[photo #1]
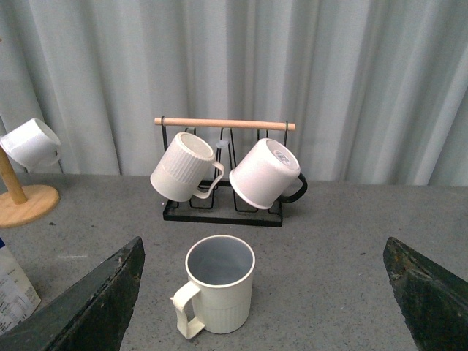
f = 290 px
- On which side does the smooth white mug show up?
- Left
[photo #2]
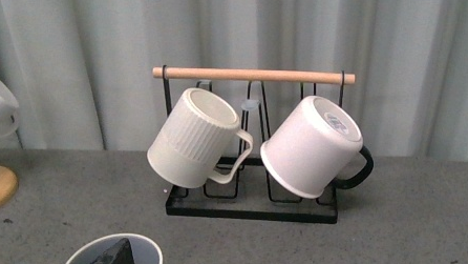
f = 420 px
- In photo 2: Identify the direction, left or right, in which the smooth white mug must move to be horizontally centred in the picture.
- Left
